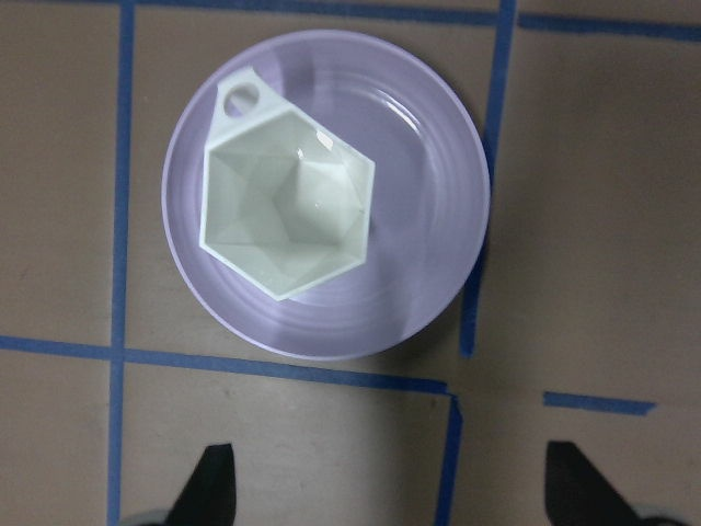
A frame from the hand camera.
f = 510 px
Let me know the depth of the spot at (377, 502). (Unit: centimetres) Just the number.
35.7
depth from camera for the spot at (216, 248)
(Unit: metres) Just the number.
0.242
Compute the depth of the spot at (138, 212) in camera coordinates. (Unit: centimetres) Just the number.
34.1
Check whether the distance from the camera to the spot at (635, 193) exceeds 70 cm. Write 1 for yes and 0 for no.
0
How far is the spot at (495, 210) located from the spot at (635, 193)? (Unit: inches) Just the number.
3.4
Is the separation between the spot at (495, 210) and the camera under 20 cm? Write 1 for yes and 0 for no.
0
